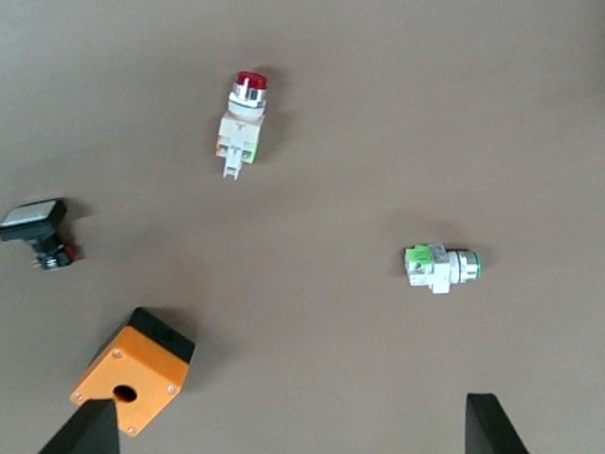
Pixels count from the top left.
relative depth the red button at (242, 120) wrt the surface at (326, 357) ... -13.9 cm
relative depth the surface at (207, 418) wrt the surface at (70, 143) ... 13.8 cm
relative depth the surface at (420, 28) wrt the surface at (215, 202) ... -8.1 cm
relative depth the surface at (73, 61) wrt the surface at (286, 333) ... -11.4 cm
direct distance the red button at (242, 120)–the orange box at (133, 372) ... 24.6 cm
